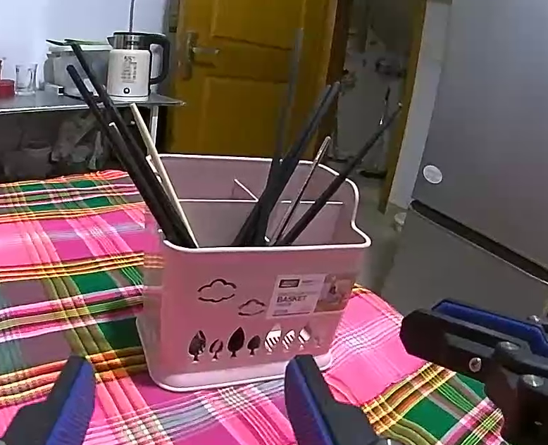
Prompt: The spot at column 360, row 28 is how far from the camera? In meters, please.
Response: 3.51

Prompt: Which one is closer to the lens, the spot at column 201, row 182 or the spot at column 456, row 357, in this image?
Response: spot at column 456, row 357

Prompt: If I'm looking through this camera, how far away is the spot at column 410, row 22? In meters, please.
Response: 3.21

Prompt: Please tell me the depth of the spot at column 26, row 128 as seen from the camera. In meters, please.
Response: 1.42

